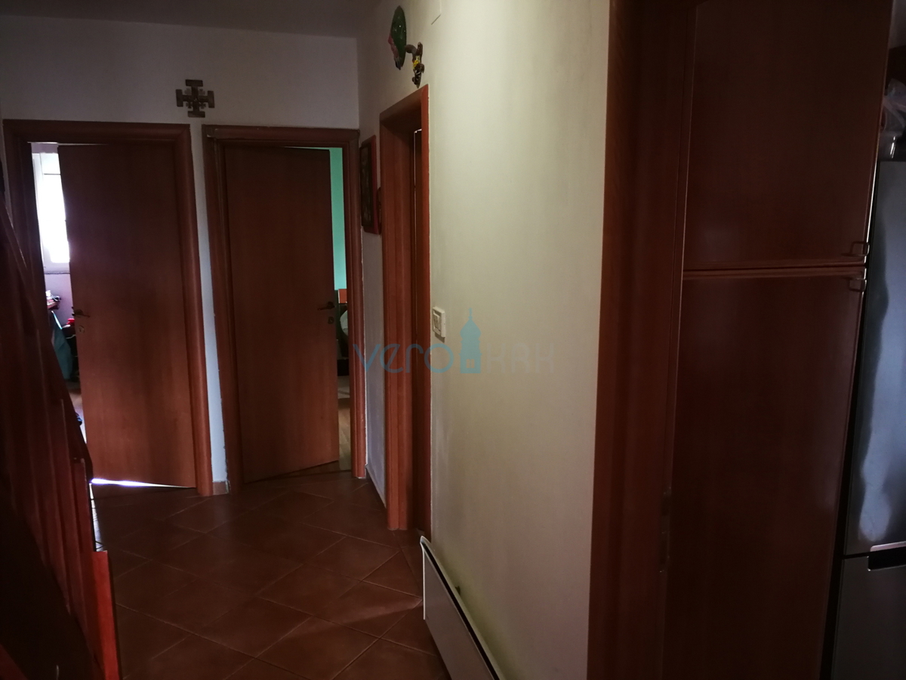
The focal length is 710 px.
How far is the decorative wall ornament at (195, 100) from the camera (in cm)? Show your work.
Edges: (176, 98), (214, 98)
Real span ≈ 20.9 cm
Span in the image = 214 - 176 = 38 px
Depth = focal length * real span / span in the image = 710 * 20.9 / 38 = 390.5 cm
